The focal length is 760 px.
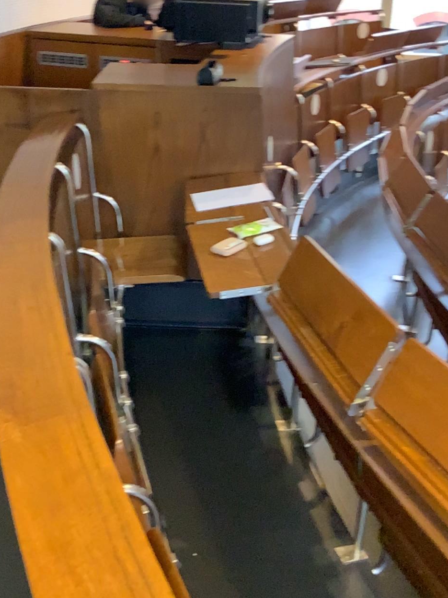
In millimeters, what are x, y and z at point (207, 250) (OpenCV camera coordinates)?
(-56, -160, 2498)

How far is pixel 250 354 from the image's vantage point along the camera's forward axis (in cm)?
333

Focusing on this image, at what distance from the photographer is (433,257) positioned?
3.19 metres

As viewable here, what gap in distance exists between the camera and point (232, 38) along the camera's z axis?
4104 millimetres

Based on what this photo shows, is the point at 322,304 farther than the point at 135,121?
No

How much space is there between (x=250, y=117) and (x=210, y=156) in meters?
0.24

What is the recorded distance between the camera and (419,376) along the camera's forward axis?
5.18 ft

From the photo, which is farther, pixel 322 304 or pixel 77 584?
pixel 322 304

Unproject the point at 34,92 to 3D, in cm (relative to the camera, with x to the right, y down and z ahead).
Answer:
(-82, -89, 322)

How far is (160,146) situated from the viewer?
128 inches

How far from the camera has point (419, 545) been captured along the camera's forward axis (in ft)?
5.97

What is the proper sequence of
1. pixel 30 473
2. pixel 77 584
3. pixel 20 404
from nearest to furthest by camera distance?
pixel 77 584
pixel 30 473
pixel 20 404

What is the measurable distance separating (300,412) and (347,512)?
1.50ft

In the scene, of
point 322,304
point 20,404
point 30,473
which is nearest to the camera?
point 30,473

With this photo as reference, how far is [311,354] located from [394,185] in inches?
73.1

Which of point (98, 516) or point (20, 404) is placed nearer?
point (98, 516)

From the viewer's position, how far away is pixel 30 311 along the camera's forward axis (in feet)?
4.94

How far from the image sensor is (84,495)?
1.03 m

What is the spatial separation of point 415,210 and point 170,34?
5.96 ft

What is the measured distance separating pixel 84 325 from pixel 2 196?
517 mm

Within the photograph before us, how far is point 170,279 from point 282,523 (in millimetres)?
1206

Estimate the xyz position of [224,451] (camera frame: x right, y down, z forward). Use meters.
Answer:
(0.00, 0.55, 2.76)

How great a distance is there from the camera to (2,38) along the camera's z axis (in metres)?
4.28
